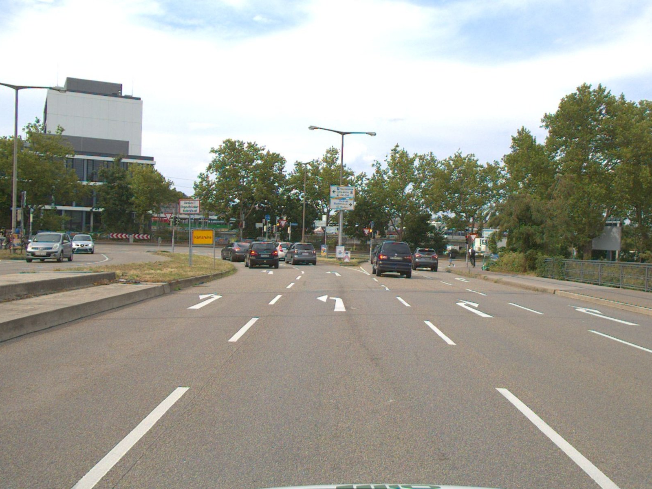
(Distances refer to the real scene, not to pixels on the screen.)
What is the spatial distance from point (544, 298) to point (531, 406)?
1561cm

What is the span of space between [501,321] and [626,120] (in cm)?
7076

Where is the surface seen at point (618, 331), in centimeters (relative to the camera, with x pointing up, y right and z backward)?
(-160, 561, -1240)

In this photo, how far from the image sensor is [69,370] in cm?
744

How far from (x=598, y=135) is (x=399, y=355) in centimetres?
7299

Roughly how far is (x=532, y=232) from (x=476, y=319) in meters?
29.3

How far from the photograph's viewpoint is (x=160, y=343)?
9.38m

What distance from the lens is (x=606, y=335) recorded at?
466 inches

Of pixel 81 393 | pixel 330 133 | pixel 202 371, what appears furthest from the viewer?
pixel 330 133

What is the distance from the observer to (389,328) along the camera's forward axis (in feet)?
37.1

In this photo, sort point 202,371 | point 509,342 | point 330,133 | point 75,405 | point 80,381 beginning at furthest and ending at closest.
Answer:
point 330,133
point 509,342
point 202,371
point 80,381
point 75,405

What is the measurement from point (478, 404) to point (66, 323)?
8.08 meters

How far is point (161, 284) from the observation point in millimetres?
18306

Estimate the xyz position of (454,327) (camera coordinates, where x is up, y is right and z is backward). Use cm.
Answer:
(-143, 232, -1182)

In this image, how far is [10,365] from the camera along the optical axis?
7808 millimetres

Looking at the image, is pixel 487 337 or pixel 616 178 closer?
pixel 487 337

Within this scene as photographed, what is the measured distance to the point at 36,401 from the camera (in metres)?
6.10

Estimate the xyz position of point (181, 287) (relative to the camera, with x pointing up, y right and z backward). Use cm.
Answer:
(-122, -434, -2005)

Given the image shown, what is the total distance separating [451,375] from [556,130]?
242 feet

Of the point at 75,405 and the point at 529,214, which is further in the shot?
the point at 529,214

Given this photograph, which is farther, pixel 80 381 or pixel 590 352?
pixel 590 352

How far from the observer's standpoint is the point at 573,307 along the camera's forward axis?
57.7 ft

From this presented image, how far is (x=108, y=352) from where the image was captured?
8693 millimetres
